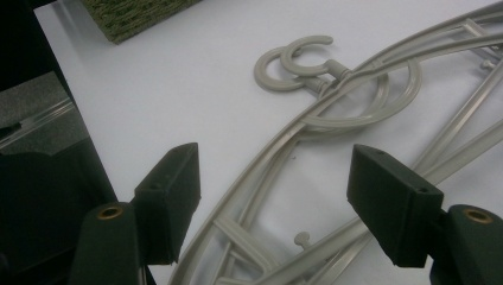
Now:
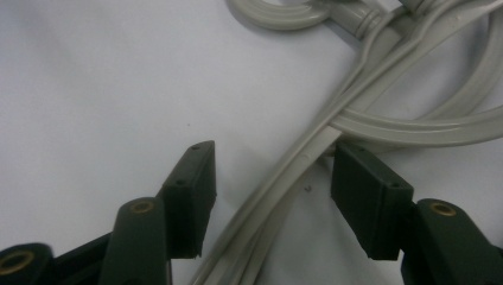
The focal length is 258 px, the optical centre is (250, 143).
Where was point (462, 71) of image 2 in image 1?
[369, 107]
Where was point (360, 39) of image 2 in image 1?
[318, 93]
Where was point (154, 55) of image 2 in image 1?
[218, 101]
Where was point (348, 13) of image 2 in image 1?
[312, 82]
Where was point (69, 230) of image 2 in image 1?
hidden
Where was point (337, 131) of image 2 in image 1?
[303, 123]
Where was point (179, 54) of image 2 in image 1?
[231, 100]
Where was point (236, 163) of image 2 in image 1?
[257, 147]
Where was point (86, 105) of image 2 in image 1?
[181, 122]
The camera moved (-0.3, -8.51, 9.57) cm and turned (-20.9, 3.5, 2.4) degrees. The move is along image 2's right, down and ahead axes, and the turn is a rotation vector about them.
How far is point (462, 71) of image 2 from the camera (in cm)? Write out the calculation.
Same point in image 1: (369, 107)
Lens distortion: small
Corrected for the turn = (369, 107) rotated by (20.9, -3.5, -2.4) degrees = (361, -2)
Parallax in x = 361 - 462 = -101 px
Pixels from centre = 361 - 250 = 111 px
Depth = (focal length × move right - pixels from centre × move ahead) / parallax = (258 × (-0.3) - 111 × 9.57) / (-101) = (-77.4 - 1062.27) / (-101) = -1139.67 / (-101) = 11.3 cm
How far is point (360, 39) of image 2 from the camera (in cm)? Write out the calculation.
Same point in image 1: (318, 93)
Lens distortion: small
Corrected for the turn = (318, 93) rotated by (20.9, -3.5, -2.4) degrees = (306, -19)
Parallax in y = -19 - 39 = -58 px
Pixels from centre = -19 - 143 = -162 px
Depth = (focal length × move down - pixels from centre × move ahead) / parallax = (258 × (-8.51) - (-162) × 9.57) / (-58) = (-2195.58 - (-1550.34)) / (-58) = -645.24 / (-58) = 11.1 cm
